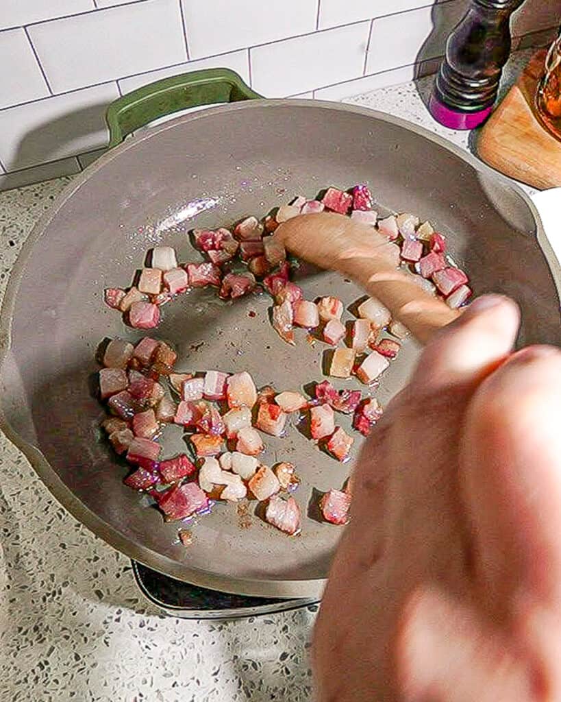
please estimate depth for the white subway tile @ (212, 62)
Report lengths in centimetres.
118.2 centimetres

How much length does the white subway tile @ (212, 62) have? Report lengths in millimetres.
145 millimetres

